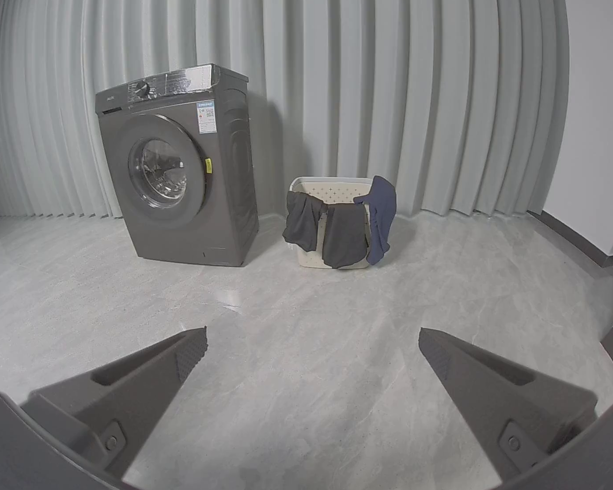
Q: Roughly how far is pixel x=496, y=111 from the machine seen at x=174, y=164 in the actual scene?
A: 187.6cm.
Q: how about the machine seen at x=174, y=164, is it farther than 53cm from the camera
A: Yes.
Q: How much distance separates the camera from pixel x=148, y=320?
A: 76.9cm.
